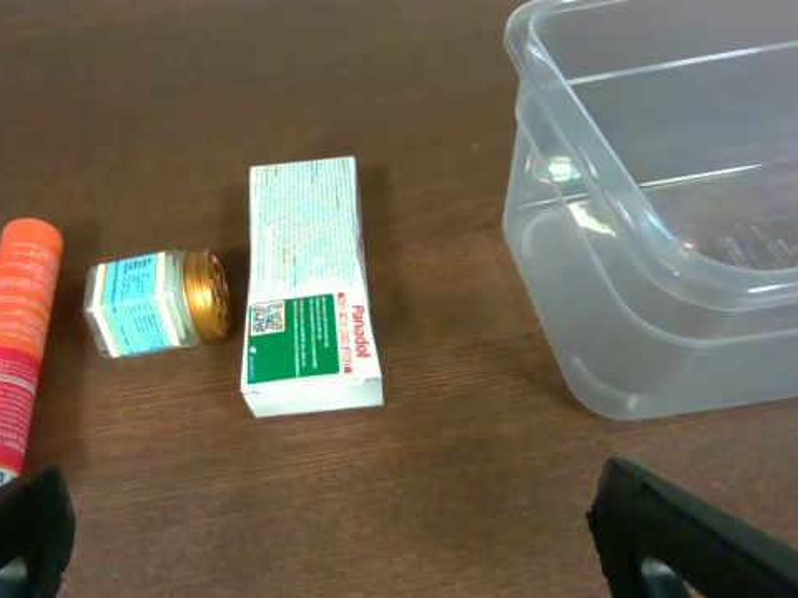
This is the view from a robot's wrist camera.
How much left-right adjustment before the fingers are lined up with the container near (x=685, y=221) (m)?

right: 0.164

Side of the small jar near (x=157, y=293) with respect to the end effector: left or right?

left

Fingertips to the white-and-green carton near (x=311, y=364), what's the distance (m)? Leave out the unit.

0.104

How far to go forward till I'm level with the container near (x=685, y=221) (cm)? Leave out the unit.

17.3

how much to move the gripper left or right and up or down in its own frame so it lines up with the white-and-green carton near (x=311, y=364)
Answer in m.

left: 0.009, down: 0.036

